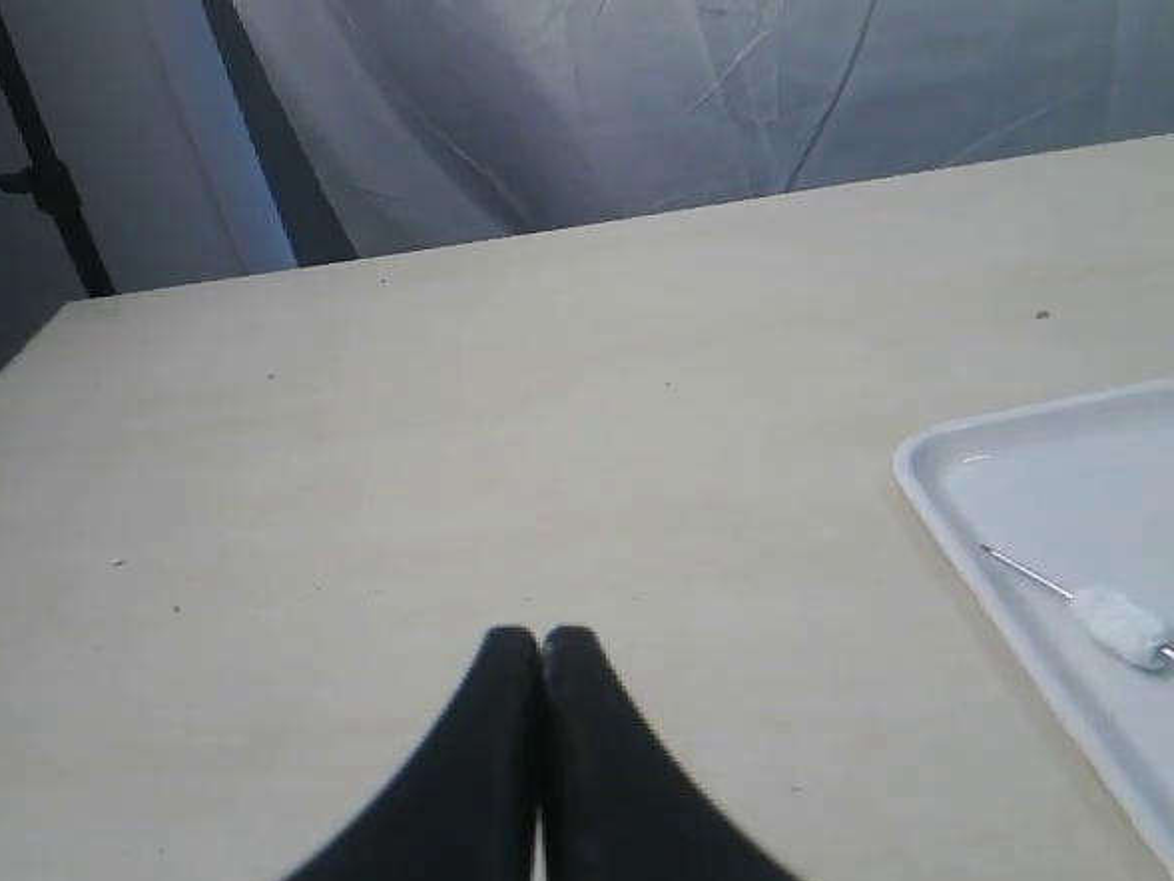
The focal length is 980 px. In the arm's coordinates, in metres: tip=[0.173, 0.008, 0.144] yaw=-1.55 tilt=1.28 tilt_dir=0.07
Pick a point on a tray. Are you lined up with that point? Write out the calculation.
Tray: pixel (1061, 483)
Going straight down, the gripper lands: below the picture
Gap right in the picture ≈ 0.170 m
Gap up in the picture ≈ 0.208 m
Picture right, in the arm's axes = (cos(yaw), sin(yaw)) = (cos(-1.55), sin(-1.55)) = (0.021, -1.000)
Picture up, in the arm's axes = (-sin(yaw), cos(yaw)) = (1.000, 0.021)
Move = gap right · picture right + gap up · picture up = 0.170 · (0.021, -1.000) + 0.208 · (1.000, 0.021) = (0.212, -0.166) m
New position = tip + move = (0.173, 0.008) + (0.212, -0.166) = (0.385, -0.158) m
Distance to move = √(0.212² + (-0.166)²) = 0.269 m
Lined up (within 0.02 m)? 0.269 ≥ 0.02, so no
